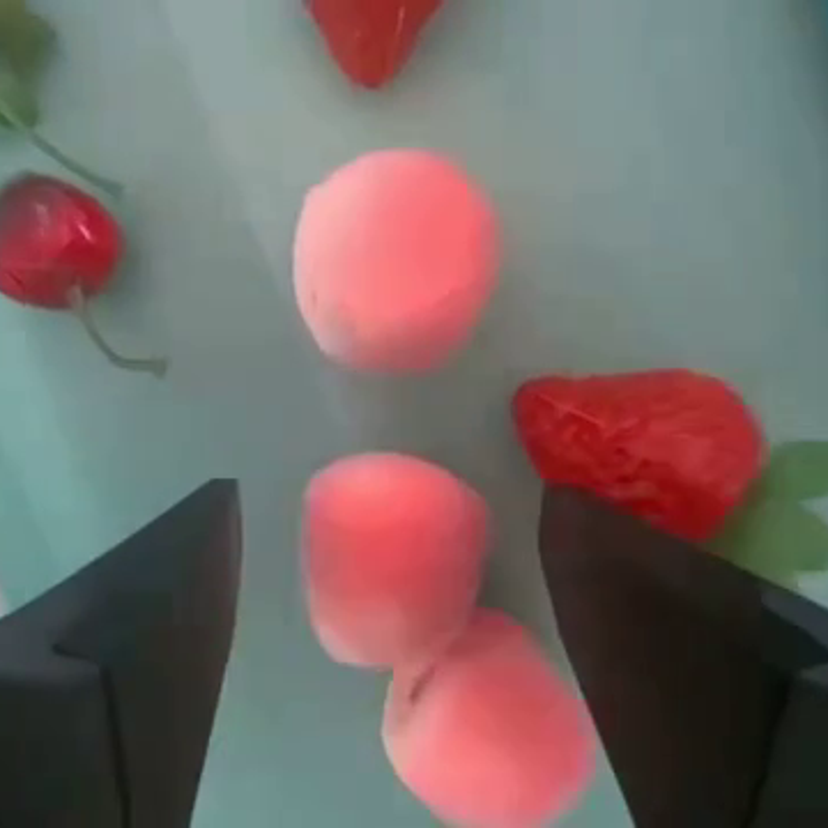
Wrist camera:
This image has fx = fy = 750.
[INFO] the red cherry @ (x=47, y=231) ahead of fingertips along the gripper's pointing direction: 0.03 metres
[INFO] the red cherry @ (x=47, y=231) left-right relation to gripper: Left
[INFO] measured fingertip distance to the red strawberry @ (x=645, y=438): 0.04 metres
